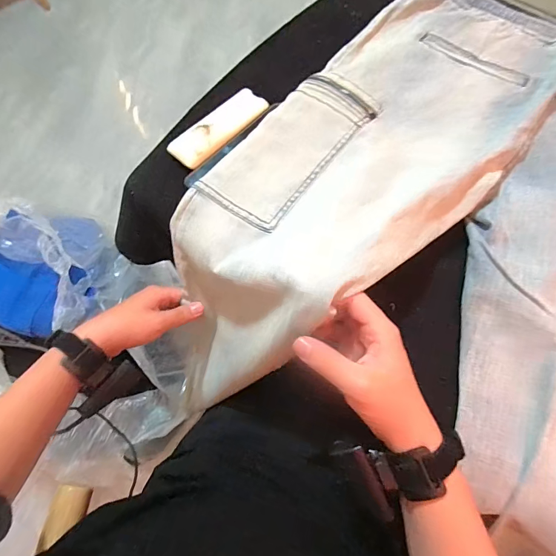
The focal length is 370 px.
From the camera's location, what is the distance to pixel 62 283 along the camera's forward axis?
605 millimetres

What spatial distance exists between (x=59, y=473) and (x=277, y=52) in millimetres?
728

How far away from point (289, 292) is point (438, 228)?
0.17 meters

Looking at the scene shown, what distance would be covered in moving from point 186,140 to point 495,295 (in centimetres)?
37.3

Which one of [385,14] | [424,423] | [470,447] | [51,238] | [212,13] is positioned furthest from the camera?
[212,13]

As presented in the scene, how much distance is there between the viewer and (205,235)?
1.312 ft

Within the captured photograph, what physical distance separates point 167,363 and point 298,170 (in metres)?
0.41

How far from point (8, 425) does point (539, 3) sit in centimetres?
212.6

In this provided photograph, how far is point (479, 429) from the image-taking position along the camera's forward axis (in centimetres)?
33.4

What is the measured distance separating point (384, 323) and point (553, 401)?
17.0 cm

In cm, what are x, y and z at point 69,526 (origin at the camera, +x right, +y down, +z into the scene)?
(-19.8, 23.7, 35.7)

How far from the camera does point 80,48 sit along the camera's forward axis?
186.8 centimetres

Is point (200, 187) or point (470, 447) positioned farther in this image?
point (200, 187)

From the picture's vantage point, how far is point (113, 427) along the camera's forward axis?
2.201ft

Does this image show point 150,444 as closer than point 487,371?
No

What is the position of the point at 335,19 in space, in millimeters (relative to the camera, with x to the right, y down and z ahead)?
(86, -384, 557)

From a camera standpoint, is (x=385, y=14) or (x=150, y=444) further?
(x=150, y=444)

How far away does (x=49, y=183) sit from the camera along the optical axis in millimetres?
1359

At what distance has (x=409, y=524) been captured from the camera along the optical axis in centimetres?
29.8

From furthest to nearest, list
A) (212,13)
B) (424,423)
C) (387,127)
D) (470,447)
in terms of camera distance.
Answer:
1. (212,13)
2. (387,127)
3. (470,447)
4. (424,423)

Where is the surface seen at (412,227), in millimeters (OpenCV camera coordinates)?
(128, -48, 355)

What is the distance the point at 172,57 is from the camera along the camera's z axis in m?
1.53

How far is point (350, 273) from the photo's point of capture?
0.995 feet
